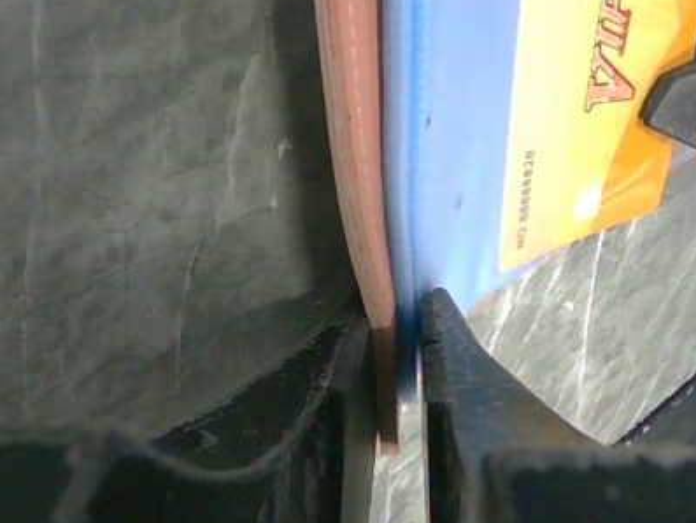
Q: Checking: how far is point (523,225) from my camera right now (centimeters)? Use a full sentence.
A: As far as I can tell, point (523,225) is 16.2 centimetres from the camera.
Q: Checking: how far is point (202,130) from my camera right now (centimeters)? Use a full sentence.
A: As far as I can tell, point (202,130) is 11.2 centimetres from the camera.
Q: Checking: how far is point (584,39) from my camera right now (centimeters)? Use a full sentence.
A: As far as I can tell, point (584,39) is 14.5 centimetres from the camera.
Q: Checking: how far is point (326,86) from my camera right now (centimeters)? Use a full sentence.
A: As far as I can tell, point (326,86) is 11.5 centimetres from the camera.
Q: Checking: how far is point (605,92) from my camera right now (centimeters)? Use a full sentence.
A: As far as I can tell, point (605,92) is 15.9 centimetres from the camera.
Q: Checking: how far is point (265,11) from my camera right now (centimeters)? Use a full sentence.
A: As far as I can tell, point (265,11) is 11.0 centimetres from the camera.
